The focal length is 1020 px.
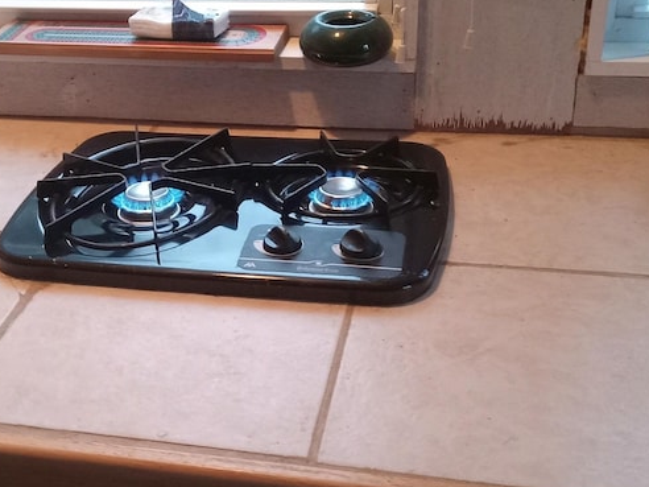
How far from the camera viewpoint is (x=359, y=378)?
0.83 metres

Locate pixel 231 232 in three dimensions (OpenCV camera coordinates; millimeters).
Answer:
(-93, -10, 1014)

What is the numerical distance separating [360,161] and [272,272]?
26cm

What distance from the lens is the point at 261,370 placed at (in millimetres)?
836

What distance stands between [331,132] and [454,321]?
0.42 m

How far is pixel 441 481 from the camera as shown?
73 centimetres

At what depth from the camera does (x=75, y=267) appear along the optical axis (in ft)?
3.12

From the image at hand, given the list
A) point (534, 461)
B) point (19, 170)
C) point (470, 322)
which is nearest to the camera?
point (534, 461)

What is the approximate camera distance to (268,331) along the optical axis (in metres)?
0.88

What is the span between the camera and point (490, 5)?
1157 millimetres

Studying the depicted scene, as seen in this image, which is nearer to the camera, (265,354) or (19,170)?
(265,354)

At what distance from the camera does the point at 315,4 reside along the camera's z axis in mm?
1286

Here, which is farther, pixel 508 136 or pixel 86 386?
pixel 508 136

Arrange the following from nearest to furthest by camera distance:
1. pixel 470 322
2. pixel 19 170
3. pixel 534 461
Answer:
1. pixel 534 461
2. pixel 470 322
3. pixel 19 170

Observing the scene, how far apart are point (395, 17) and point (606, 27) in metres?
0.24

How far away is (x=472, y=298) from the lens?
3.04 ft

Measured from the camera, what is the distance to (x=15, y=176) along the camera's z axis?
1158 millimetres

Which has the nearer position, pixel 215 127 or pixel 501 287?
pixel 501 287

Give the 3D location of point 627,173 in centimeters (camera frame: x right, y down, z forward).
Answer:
(33, -8, 114)

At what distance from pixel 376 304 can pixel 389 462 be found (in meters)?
0.20

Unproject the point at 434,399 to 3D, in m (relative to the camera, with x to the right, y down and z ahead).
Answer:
(0.09, 0.12, 0.80)

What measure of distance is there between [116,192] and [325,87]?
298 mm

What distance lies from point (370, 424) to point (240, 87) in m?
0.59
